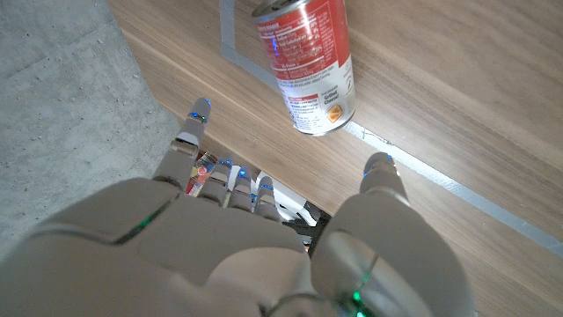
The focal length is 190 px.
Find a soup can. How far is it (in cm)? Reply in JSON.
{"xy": [306, 64], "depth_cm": 14.3}
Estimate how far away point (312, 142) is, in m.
0.302
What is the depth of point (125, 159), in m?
0.506
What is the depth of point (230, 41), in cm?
24.3
